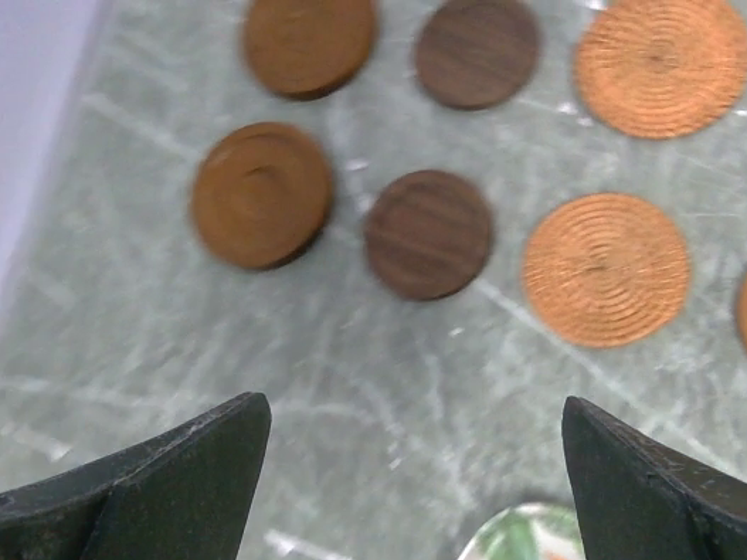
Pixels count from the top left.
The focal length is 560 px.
Could you tell me the width of the dark brown coaster at x=428, y=233? Use a full sentence.
=> Measured across, the dark brown coaster at x=428, y=233 comes to 8.5 centimetres.
Give me the range from the camera to the dark brown coaster at x=428, y=233. Use a full sentence.
=> Measured from the camera, the dark brown coaster at x=428, y=233 is 36.7 centimetres away.
